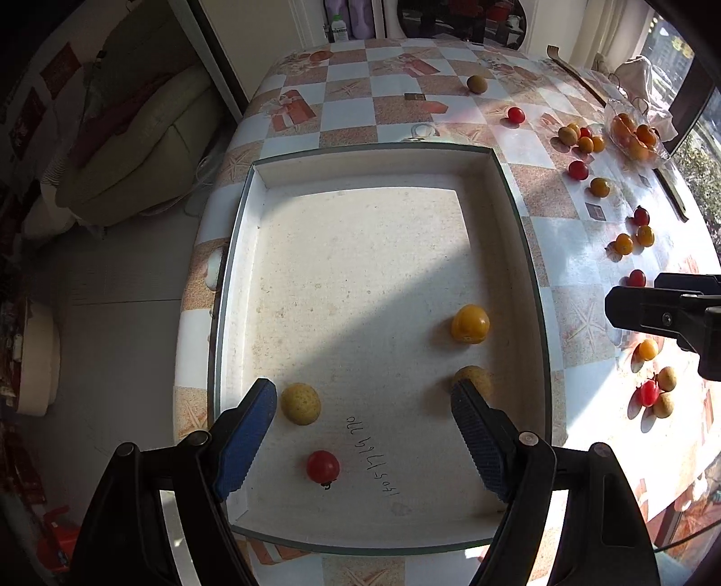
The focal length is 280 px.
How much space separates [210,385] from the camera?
190mm

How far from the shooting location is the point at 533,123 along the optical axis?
24.1 centimetres

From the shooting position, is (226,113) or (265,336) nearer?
(265,336)

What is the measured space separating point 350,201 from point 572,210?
0.709ft

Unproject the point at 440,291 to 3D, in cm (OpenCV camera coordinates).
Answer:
(5.5, -1.1, 19.2)

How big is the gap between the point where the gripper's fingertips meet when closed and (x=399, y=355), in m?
0.06

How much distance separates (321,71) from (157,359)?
1046mm

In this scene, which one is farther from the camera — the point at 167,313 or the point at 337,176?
the point at 167,313

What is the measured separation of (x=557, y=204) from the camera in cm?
20.6

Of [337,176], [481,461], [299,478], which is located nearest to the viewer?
[481,461]

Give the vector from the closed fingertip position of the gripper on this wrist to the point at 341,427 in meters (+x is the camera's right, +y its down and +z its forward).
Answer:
(-0.014, 0.045, 0.043)

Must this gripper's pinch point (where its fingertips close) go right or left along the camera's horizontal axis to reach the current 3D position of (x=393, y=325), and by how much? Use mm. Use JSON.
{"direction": "right", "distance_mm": 21}

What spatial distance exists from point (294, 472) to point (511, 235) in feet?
0.76

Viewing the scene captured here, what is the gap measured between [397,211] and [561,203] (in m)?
0.17

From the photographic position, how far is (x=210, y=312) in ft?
0.68

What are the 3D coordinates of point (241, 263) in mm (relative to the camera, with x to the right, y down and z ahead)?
(-94, -34, 200)

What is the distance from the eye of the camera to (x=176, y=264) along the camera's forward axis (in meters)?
0.93

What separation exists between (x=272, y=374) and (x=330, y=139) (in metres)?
0.24

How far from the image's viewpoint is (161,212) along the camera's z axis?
1.03 meters

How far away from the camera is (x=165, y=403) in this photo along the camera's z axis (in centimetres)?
78.3

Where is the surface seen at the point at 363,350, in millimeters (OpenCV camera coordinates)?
(1, 29, 186)

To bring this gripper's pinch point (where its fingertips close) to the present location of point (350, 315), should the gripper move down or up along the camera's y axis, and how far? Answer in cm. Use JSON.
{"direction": "up", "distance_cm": 2.9}

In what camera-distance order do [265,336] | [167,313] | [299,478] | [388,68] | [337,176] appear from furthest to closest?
[167,313] > [388,68] > [337,176] > [265,336] > [299,478]

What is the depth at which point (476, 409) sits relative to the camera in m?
0.08

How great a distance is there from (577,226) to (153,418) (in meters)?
1.25

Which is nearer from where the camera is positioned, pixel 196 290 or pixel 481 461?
pixel 481 461

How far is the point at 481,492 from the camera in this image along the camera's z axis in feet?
0.49
